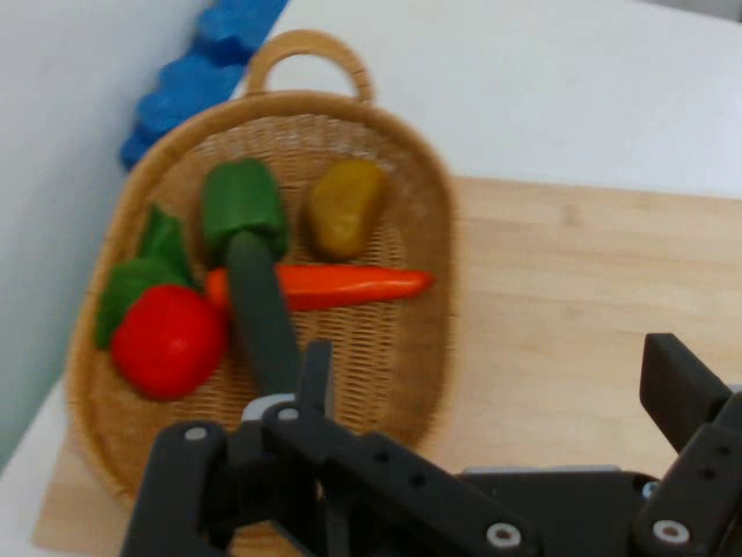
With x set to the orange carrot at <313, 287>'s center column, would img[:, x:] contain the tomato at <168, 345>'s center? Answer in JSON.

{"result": "no"}

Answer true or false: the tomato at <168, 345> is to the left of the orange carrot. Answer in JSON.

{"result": "true"}

